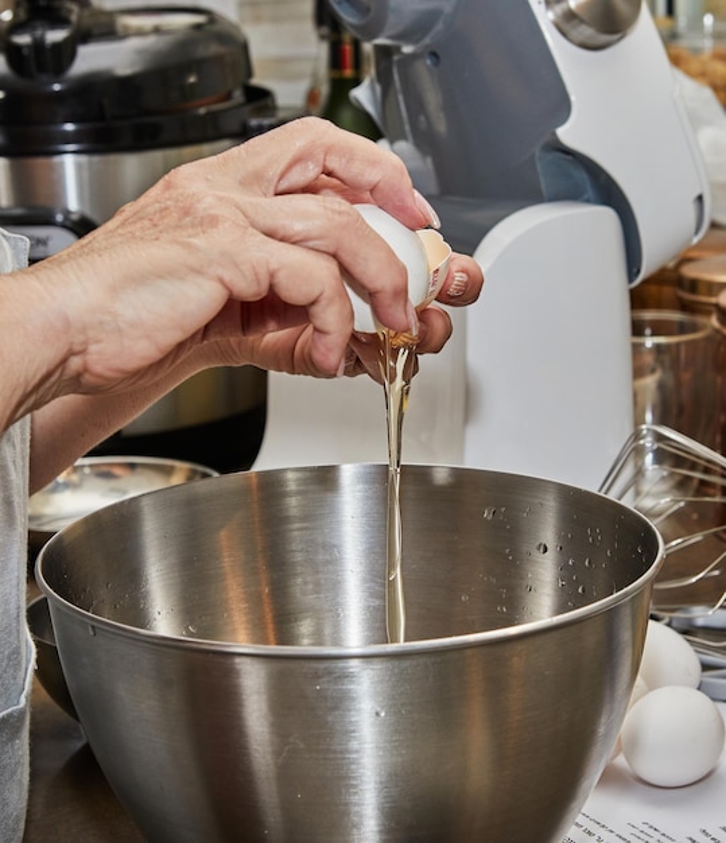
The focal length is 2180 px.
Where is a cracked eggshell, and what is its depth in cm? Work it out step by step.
Position in the image: (414, 259)
Endpoints: (375, 331), (418, 230)
Apparent span = sqrt((418 - 375)^2 + (331 - 230)^2) = 110 px
Physical span ≈ 4.1 cm
Distance = focal length * physical span / apparent span = 2180 * 4.1 / 110 = 81.3 cm
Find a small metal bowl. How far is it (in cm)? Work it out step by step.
Position in the image: (101, 489)
Endpoints: (28, 515), (213, 469)
Apparent span = sqrt((213 - 28)^2 + (515 - 469)^2) = 191 px
Physical span ≈ 11.4 cm
Distance = focal length * physical span / apparent span = 2180 * 11.4 / 191 = 130.1 cm
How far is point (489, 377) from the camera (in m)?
1.125
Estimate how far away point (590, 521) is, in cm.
82.4
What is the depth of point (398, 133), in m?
1.219
